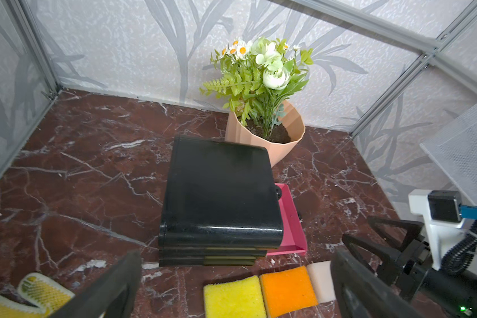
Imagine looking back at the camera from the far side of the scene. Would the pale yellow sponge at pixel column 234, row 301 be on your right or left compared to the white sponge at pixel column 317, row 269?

Right

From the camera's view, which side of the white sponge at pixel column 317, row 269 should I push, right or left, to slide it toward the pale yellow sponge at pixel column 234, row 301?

Right

